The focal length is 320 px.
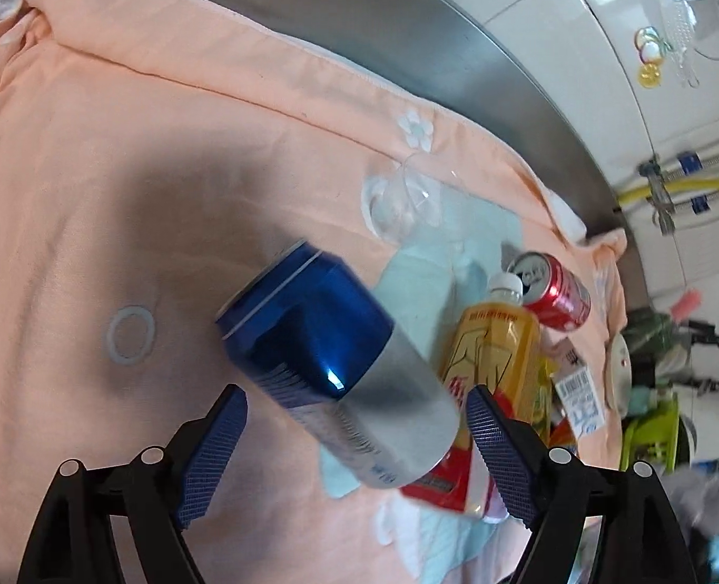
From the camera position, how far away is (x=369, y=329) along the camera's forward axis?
0.402ft

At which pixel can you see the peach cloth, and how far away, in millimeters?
(89,198), 120 millimeters

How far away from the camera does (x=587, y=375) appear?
261 mm

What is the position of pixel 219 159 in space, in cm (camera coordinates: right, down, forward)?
(-8.3, -8.0, 17.0)

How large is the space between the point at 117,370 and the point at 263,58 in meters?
0.218

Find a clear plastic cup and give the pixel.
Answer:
[406,198]

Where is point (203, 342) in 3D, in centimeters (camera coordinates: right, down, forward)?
(-7.6, 2.4, 14.4)

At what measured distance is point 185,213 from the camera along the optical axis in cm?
15.2

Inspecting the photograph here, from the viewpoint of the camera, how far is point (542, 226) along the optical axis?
16.24 inches

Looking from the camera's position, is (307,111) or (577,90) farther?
(577,90)

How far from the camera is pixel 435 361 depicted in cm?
22.9

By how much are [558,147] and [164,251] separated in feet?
1.457

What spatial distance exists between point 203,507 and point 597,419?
0.391 meters

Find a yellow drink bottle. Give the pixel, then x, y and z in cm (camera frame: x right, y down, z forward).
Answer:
[495,352], at (8.7, 3.8, 19.2)

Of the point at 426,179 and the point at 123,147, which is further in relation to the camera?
the point at 426,179

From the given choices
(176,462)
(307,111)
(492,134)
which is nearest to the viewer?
(176,462)

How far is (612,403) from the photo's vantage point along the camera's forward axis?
479 mm

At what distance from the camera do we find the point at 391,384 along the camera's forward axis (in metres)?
0.120

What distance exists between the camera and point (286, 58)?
0.192 metres

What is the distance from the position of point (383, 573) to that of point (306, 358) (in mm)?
181
